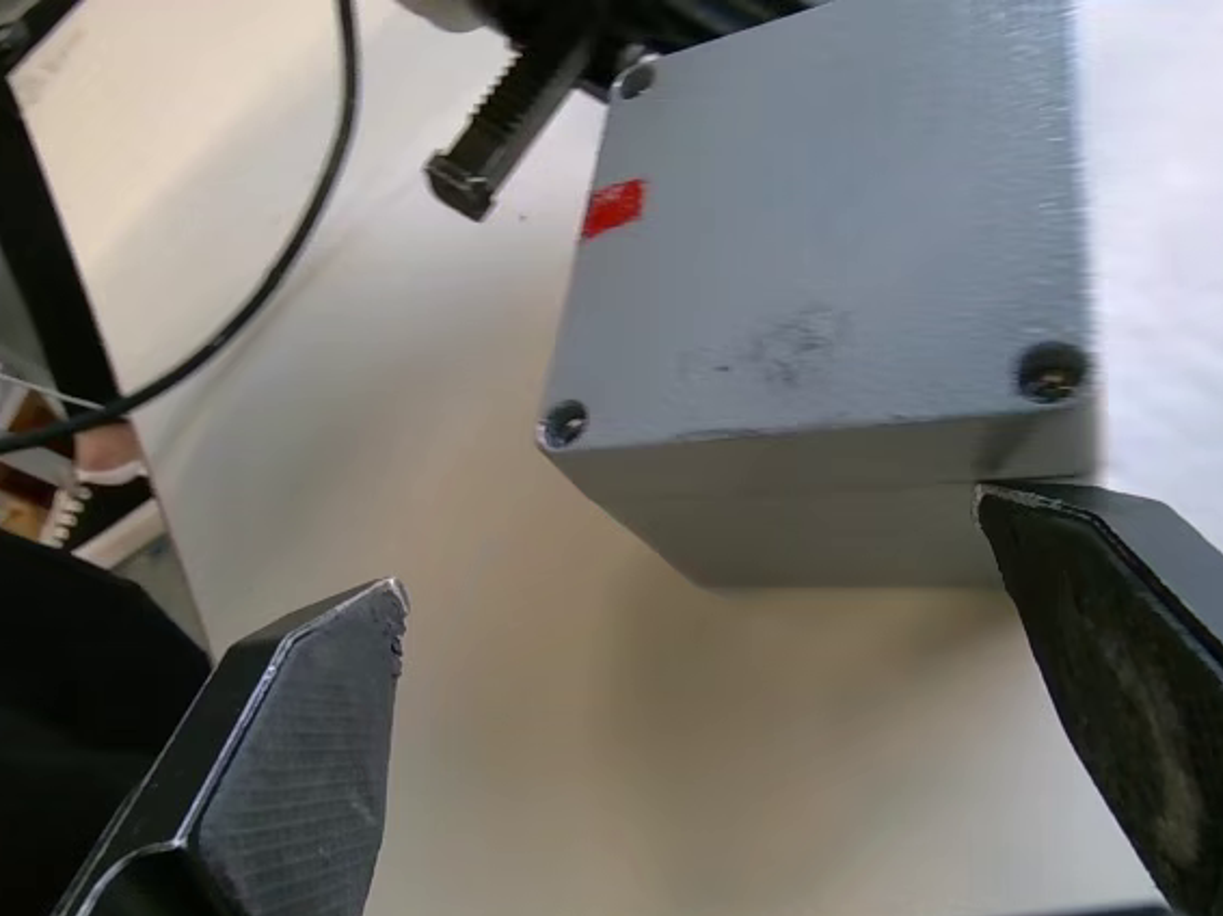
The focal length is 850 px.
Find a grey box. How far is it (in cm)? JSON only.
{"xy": [828, 314], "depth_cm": 9.9}
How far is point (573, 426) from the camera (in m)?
0.115
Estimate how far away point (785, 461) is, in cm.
10.1
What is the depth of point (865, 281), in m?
0.098
